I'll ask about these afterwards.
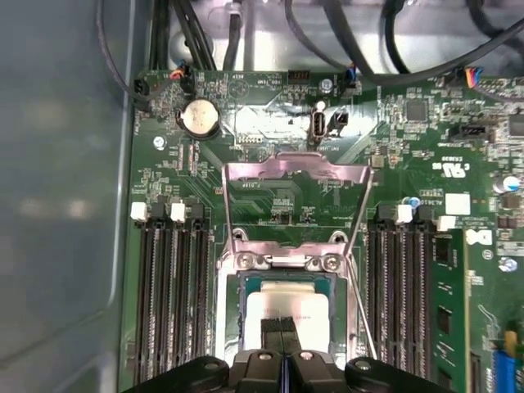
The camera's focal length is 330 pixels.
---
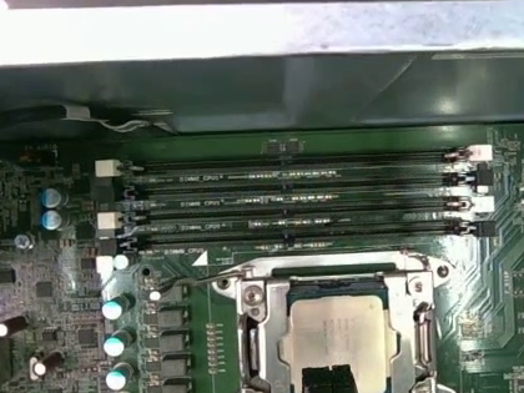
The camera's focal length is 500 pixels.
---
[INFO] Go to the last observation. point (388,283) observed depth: 0.203m
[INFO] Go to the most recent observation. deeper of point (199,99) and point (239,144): point (239,144)
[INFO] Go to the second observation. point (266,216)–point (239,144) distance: 0.032m
